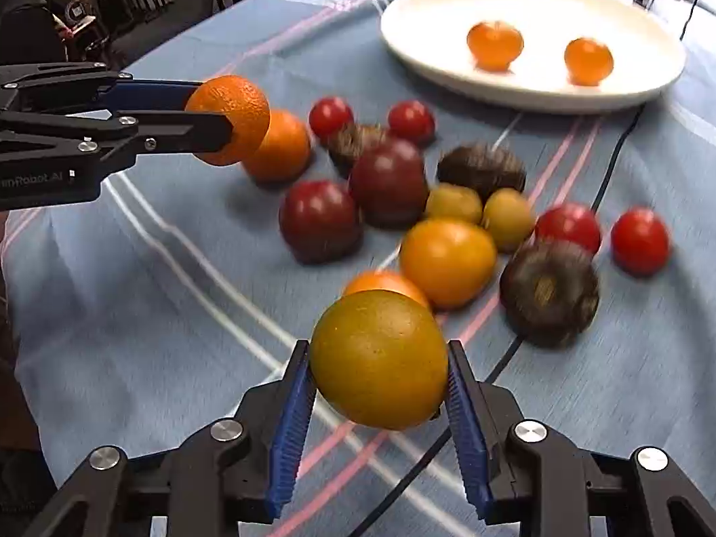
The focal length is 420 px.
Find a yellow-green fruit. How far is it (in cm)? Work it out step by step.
Pixel: (451, 203)
Edge pixels: (428, 199), (482, 207)
Apparent size = √((482 − 428)² + (207 − 199)²) = 55 px
True size ≈ 2.5 cm
Distance = focal length × true size / apparent size = 420 × 2.5 / 55 = 19.1 cm
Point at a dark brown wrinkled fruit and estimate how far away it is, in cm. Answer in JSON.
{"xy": [352, 138], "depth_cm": 23.1}
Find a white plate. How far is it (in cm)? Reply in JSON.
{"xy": [428, 22], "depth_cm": 34.2}
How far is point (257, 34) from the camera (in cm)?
40.4
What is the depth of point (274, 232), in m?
0.221
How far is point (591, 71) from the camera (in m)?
0.238
